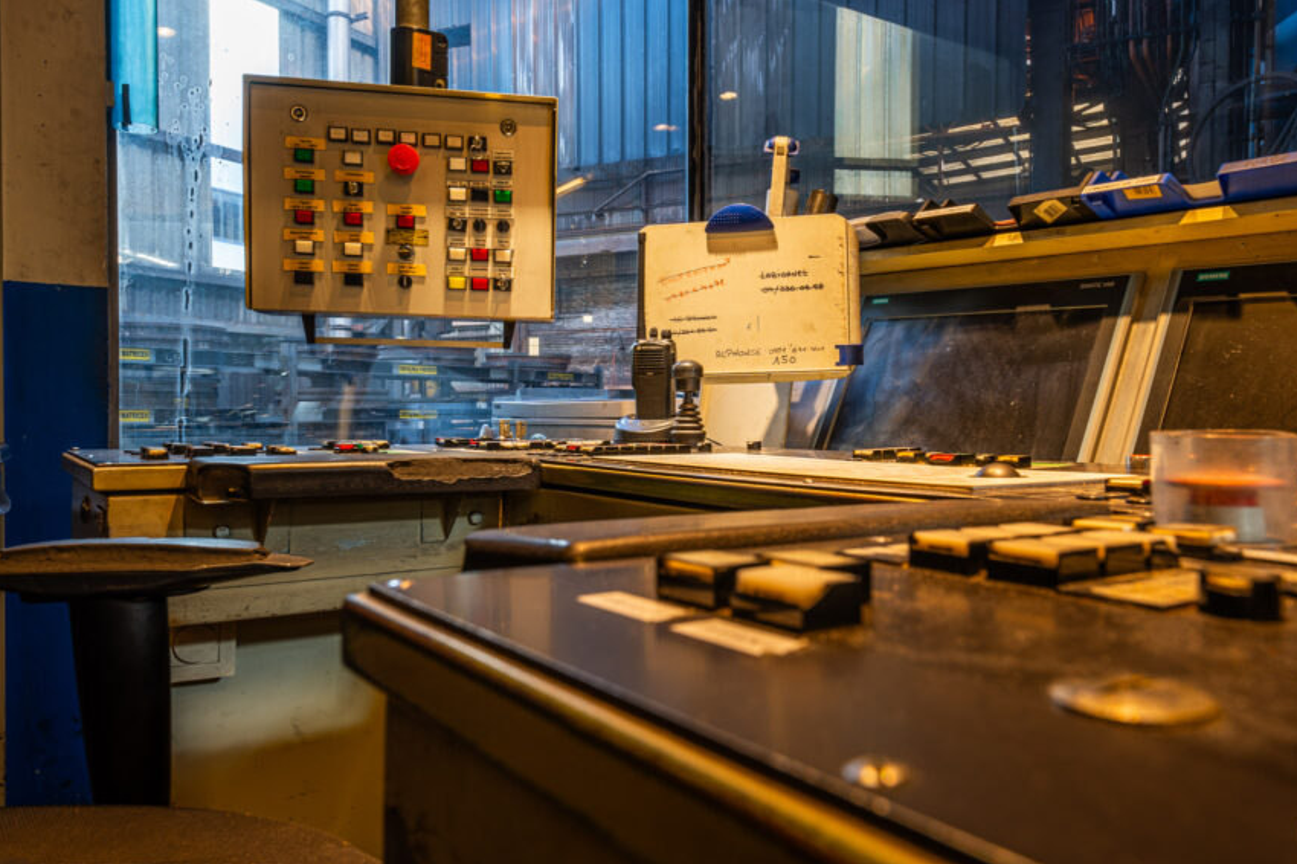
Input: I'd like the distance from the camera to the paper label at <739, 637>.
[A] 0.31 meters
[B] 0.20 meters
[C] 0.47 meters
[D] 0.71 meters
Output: [C] 0.47 meters
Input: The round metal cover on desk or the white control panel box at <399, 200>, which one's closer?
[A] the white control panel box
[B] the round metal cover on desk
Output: [B] the round metal cover on desk
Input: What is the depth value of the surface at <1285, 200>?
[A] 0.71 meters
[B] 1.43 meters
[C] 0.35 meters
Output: [B] 1.43 meters
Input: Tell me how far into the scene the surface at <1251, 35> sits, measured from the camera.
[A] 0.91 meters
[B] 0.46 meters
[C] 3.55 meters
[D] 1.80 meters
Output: [D] 1.80 meters
